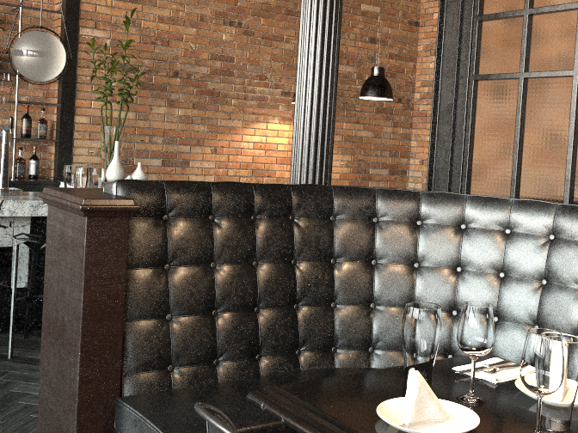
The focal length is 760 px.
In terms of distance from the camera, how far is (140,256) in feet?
8.75

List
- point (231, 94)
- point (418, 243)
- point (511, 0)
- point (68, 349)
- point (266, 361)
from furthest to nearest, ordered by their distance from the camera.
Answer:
point (231, 94) > point (511, 0) > point (418, 243) > point (266, 361) > point (68, 349)

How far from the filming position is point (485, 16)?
374cm

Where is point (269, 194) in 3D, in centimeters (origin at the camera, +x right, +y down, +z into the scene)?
(-7, -9, 297)

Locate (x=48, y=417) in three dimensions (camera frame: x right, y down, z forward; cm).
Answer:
(-84, 70, 278)

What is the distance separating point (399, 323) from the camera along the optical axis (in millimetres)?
3063

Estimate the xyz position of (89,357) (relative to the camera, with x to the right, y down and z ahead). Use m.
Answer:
(-0.64, 0.45, 2.52)

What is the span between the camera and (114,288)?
8.32 ft

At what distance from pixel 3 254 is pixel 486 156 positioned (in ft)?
10.5

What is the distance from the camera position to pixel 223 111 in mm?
7761

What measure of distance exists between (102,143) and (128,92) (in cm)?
54

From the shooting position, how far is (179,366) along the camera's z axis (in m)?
2.72

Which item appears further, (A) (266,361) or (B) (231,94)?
(B) (231,94)

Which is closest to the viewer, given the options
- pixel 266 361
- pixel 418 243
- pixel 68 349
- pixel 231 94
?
pixel 68 349

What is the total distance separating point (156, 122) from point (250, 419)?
5.35 meters

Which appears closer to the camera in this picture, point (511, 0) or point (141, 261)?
point (141, 261)

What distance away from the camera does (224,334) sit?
2.81m

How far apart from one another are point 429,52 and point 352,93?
1119 mm

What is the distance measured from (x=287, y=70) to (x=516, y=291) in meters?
5.60

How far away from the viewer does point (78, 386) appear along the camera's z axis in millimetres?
2512

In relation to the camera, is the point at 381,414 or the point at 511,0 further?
the point at 511,0

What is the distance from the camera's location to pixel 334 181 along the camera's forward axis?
339 inches

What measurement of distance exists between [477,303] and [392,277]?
1178mm
